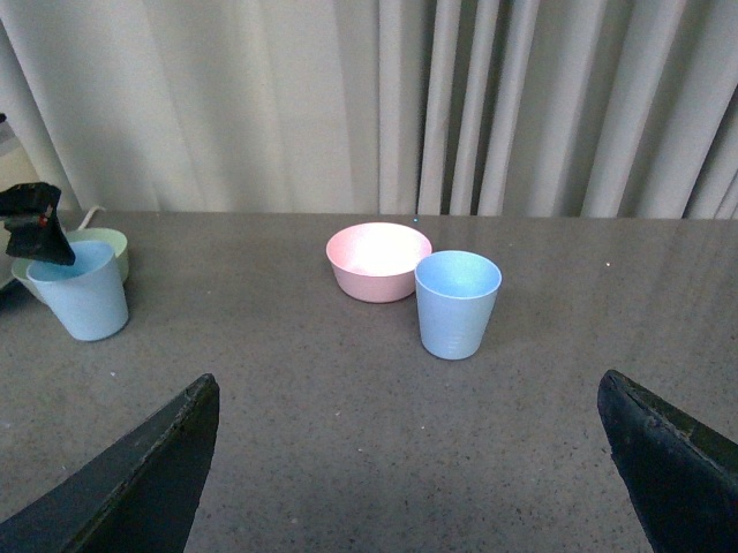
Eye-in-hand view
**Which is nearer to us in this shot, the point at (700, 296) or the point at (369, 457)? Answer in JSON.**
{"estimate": "point at (369, 457)"}

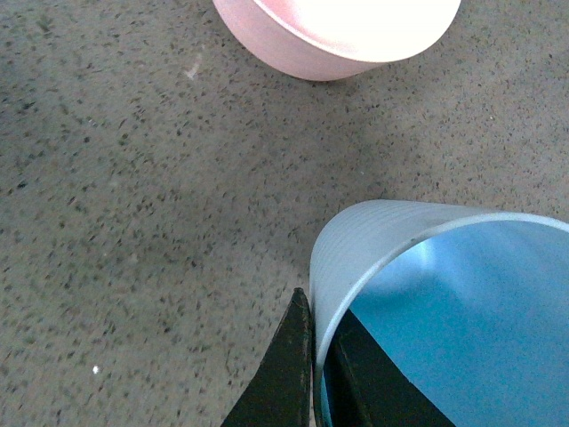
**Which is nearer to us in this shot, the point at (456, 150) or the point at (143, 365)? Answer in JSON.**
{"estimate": "point at (143, 365)"}

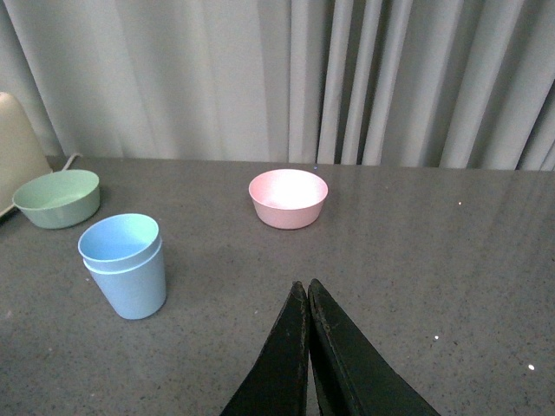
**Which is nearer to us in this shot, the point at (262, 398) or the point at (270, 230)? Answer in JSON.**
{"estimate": "point at (262, 398)"}

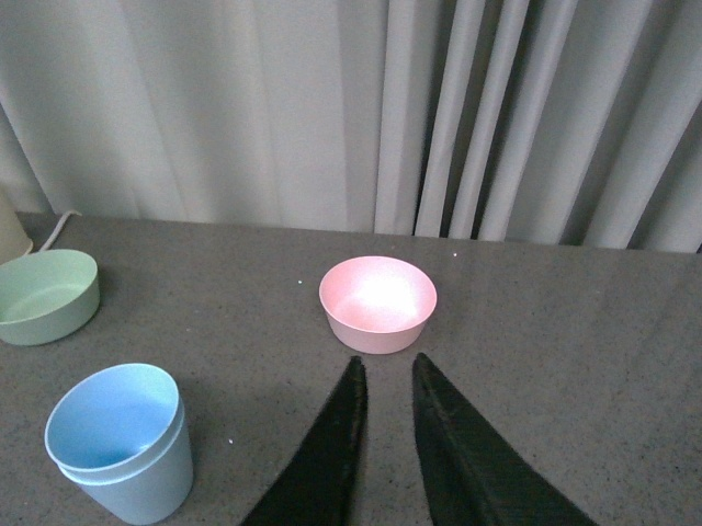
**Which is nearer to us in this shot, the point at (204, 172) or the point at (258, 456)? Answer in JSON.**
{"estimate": "point at (258, 456)"}

